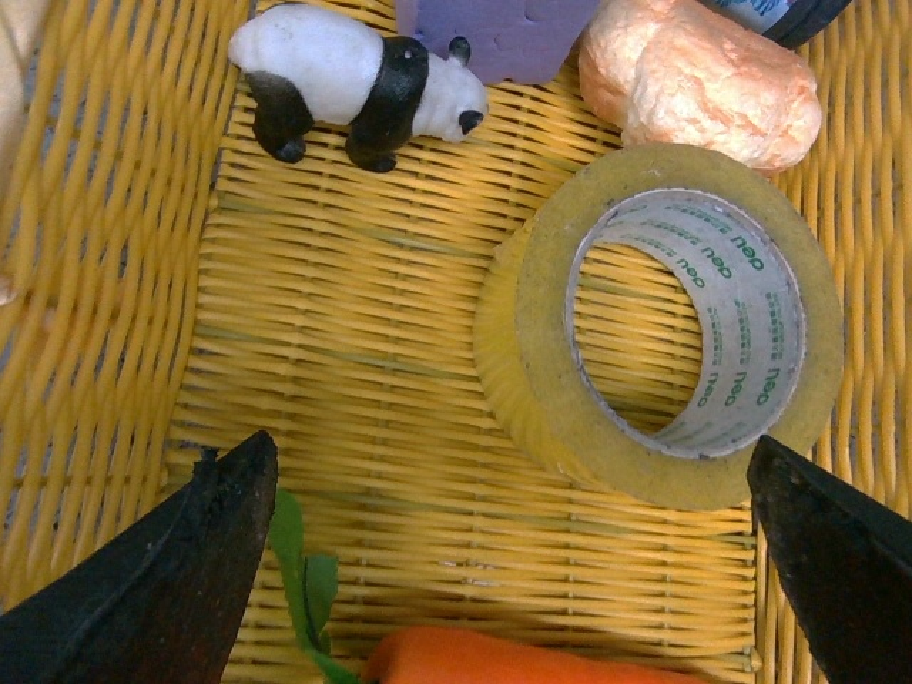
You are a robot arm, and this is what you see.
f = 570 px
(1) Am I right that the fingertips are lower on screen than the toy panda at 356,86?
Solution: Yes.
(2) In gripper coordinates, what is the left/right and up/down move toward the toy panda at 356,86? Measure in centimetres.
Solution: The gripper should go 3.9 centimetres left and 5.1 centimetres up.
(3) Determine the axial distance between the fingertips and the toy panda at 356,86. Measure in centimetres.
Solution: Roughly 10.3 centimetres ahead of the tips.
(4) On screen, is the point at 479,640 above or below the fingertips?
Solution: The point at 479,640 appears below the fingertips in the image.
